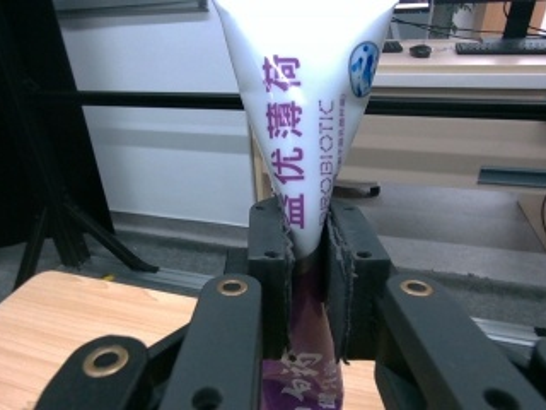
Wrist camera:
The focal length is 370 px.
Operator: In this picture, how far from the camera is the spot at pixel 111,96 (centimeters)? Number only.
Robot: 103.5
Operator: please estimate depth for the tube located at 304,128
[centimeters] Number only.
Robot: 7.9
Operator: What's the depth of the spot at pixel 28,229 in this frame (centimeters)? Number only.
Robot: 144.8
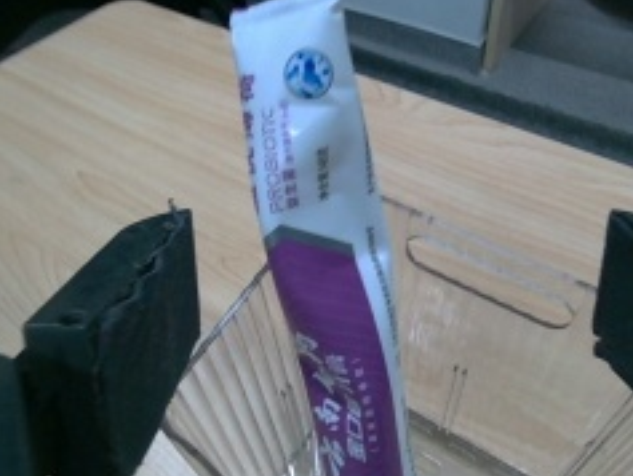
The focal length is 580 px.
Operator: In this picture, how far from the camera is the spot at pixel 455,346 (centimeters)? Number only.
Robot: 20.9
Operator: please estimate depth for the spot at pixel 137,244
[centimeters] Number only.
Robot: 8.7
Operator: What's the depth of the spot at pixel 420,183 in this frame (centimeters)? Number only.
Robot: 34.8
